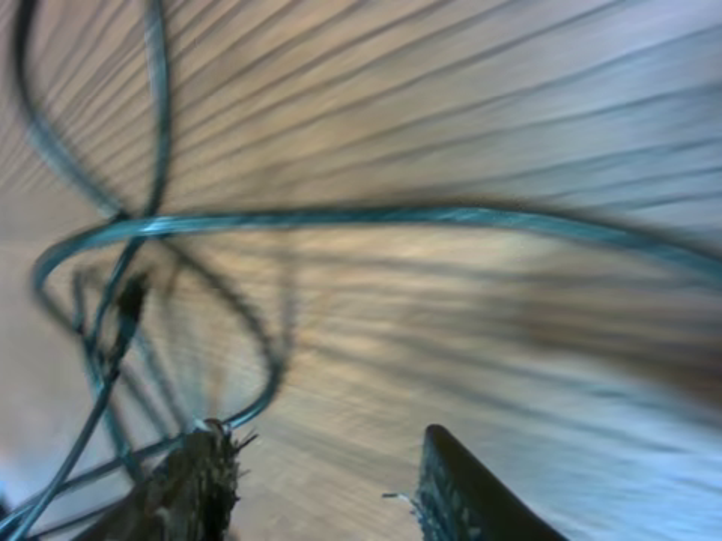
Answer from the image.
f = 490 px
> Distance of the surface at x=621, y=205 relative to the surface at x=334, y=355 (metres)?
Roughly 0.091 meters in a straight line.
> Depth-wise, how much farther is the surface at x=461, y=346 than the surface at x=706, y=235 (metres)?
The surface at x=461, y=346 is farther by 0.037 meters.
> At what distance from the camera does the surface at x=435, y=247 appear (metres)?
Looks like 0.120 meters.
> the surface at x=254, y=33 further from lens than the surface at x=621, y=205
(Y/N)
Y
